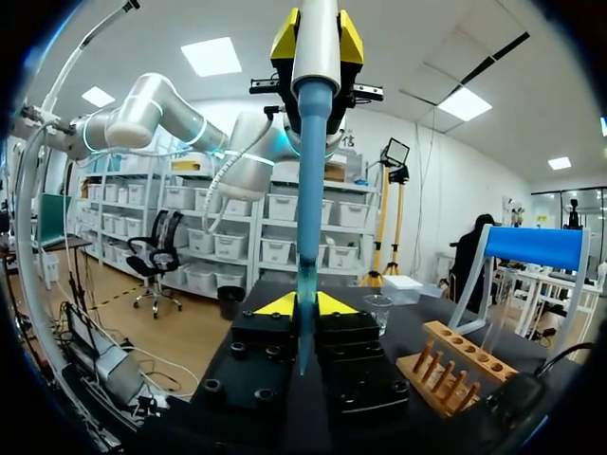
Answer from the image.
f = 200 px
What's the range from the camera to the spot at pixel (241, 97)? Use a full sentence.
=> From where the picture was taken, the spot at pixel (241, 97) is about 2.338 m away.
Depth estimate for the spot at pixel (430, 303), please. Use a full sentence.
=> The camera's distance to the spot at pixel (430, 303) comes out to 0.533 m.
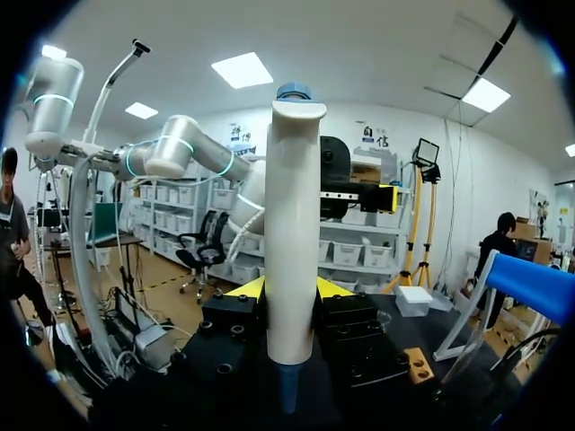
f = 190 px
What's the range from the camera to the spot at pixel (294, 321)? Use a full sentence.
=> From where the picture was taken, the spot at pixel (294, 321) is about 0.083 m away.
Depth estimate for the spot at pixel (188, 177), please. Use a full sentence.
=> The camera's distance to the spot at pixel (188, 177) comes out to 2.362 m.
